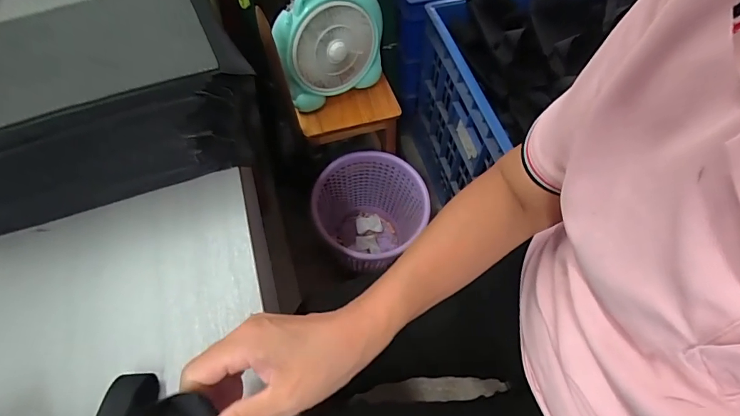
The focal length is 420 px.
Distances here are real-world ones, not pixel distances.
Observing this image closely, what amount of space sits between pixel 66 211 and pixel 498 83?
0.795m

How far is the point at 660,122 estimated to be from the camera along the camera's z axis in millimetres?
220

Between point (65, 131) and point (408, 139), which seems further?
point (408, 139)

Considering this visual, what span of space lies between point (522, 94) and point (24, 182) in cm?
84.2

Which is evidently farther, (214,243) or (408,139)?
(408,139)

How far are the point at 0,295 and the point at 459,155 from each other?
0.910m

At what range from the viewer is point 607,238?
260 millimetres

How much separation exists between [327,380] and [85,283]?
29.4 centimetres

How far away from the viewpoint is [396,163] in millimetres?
1023

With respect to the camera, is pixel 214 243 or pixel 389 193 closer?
pixel 214 243

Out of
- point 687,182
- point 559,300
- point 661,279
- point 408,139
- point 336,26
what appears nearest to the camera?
point 687,182

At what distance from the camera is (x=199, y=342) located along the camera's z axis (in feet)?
1.263

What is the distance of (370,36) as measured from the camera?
0.904m

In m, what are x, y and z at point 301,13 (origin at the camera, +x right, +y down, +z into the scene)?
(-0.126, -0.357, 0.775)

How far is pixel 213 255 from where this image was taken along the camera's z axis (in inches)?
16.90

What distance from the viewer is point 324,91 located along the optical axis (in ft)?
2.955

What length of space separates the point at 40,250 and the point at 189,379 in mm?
283

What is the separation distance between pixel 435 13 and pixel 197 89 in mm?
757

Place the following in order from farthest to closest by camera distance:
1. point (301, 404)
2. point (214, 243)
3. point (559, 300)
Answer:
1. point (214, 243)
2. point (559, 300)
3. point (301, 404)

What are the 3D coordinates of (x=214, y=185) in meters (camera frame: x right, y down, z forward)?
(-0.175, -0.025, 0.473)

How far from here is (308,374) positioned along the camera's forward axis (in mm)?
274

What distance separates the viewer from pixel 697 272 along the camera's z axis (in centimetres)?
20.5

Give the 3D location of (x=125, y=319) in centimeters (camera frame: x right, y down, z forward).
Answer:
(-23.3, 10.6, 40.2)
